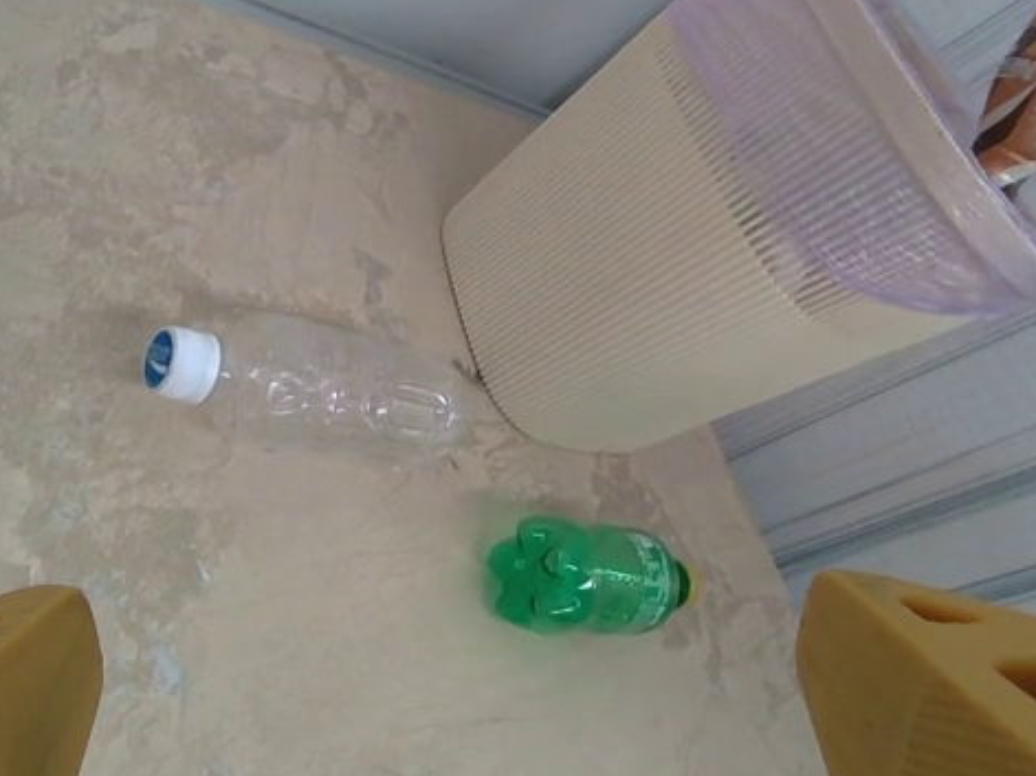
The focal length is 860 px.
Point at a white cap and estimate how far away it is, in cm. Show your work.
Location: (185, 357)
Endpoints: (145, 357), (218, 371)
Apparent size = √((218 - 145)² + (371 - 357)²) = 74 px
True size ≈ 3.2 cm
Depth = focal length · true size / apparent size = 860 · 3.2 / 74 = 37.2 cm
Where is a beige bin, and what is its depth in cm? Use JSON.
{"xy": [753, 209], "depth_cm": 43.3}
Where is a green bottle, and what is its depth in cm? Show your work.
Location: (570, 577)
Endpoints: (592, 526), (592, 632)
Apparent size = 632 - 526 = 106 px
True size ≈ 5.6 cm
Depth = focal length · true size / apparent size = 860 · 5.6 / 106 = 45.4 cm
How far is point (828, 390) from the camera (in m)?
0.781
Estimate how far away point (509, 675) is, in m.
0.453
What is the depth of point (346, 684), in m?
0.383
